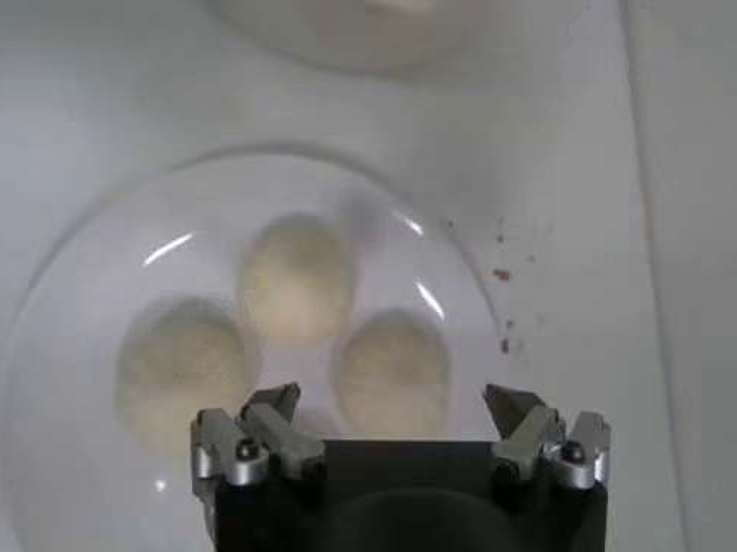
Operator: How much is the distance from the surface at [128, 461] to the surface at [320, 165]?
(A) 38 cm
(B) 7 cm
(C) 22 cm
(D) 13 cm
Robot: (C) 22 cm
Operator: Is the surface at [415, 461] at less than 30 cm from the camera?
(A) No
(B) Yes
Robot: (B) Yes
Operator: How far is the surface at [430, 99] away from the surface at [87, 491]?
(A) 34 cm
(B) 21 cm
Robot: (A) 34 cm
